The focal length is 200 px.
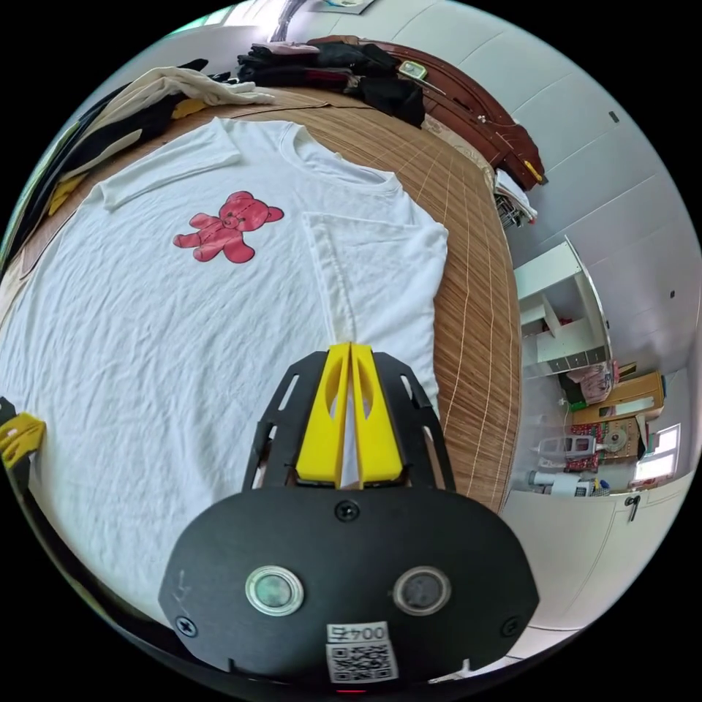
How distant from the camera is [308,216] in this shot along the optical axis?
0.194 m

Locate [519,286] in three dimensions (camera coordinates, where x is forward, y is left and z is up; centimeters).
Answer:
(123.9, -131.4, 56.0)

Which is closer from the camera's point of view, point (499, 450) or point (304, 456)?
point (304, 456)

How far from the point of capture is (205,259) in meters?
0.140

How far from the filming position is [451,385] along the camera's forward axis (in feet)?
0.719

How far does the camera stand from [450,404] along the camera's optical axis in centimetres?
21.2

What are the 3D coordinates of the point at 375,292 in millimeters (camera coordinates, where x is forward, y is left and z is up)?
(202, -22, 67)

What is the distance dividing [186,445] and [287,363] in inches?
3.83

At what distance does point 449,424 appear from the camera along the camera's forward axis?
0.671ft

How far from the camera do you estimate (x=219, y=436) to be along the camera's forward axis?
11.6 centimetres

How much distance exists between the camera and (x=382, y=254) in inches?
8.69

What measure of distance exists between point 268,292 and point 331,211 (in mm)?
138

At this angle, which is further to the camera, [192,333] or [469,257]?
[469,257]

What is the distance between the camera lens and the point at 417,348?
0.202 metres

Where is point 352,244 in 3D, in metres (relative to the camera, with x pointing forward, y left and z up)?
(0.207, 0.001, 0.125)

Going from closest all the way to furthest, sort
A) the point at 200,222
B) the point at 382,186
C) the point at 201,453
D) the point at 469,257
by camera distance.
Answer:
1. the point at 201,453
2. the point at 200,222
3. the point at 382,186
4. the point at 469,257

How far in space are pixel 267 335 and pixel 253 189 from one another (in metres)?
0.189

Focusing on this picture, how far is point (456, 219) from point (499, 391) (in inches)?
14.23

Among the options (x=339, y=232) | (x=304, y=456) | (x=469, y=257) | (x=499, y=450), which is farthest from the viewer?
(x=469, y=257)

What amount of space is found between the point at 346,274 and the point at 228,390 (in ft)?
0.489

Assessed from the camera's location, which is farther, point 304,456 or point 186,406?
point 186,406

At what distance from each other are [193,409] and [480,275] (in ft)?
1.468

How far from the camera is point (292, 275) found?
17.0cm
